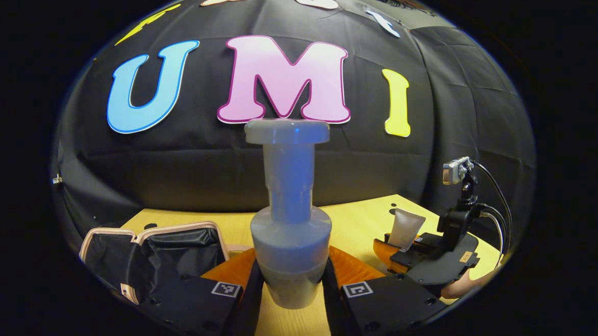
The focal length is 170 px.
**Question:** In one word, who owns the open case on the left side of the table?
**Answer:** Unknown

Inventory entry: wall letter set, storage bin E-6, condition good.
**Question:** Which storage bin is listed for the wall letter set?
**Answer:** The wall letter set is listed in storage bin E-6.

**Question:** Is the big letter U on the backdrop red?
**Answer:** No, the letter U is blue.

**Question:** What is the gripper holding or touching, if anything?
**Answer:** A grey bottle-like object

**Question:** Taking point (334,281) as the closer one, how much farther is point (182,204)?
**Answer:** 0.362 m

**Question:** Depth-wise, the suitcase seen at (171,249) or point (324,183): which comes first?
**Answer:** the suitcase seen at (171,249)

